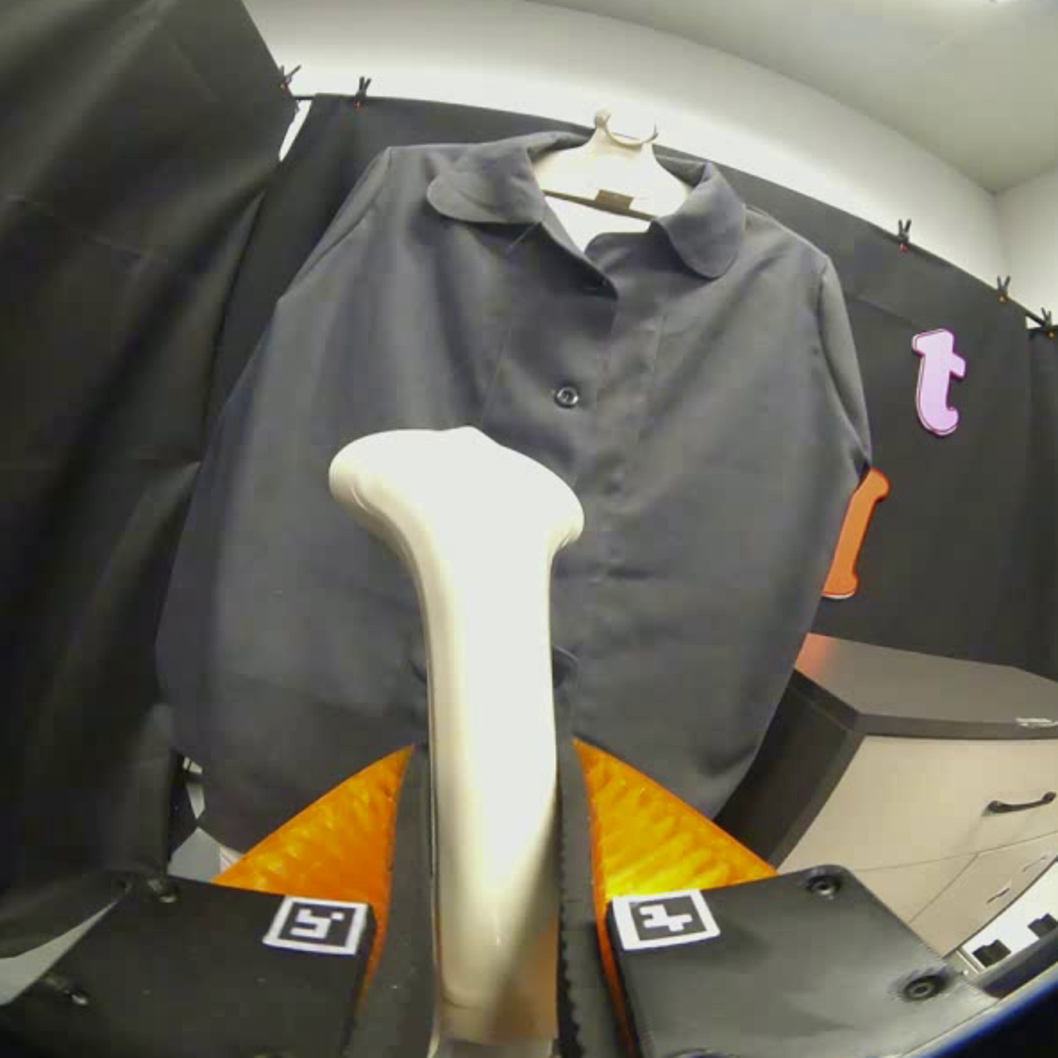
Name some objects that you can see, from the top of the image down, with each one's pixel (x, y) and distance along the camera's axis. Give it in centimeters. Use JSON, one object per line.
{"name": "white clothes hanger", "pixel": [613, 181], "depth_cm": 43.7}
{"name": "dark gray shirt", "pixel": [692, 377], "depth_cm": 40.0}
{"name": "black curtain", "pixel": [939, 570], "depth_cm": 110.1}

